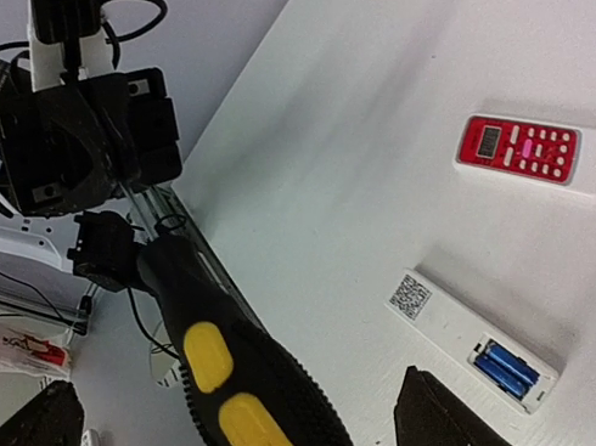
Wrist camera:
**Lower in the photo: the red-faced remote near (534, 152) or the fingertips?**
the fingertips

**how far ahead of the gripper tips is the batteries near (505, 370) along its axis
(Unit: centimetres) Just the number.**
8.2

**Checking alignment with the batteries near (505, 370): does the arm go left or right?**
right

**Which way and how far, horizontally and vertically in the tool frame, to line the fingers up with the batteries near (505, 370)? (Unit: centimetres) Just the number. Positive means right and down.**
[+17.6, +11.2]

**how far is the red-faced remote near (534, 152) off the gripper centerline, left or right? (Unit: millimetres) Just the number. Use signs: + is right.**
+221

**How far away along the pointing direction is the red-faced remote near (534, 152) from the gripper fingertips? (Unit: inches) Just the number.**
7.0

